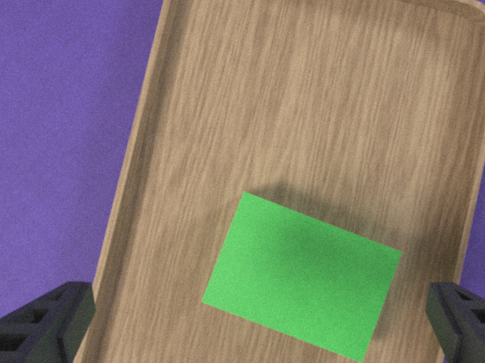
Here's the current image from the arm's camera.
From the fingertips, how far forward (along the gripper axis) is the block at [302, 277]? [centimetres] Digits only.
7.8
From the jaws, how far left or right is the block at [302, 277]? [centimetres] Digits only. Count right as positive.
1.8
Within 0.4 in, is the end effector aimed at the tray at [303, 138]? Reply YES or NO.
NO
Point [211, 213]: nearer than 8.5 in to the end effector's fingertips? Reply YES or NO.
YES
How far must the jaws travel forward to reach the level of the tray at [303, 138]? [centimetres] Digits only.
13.4
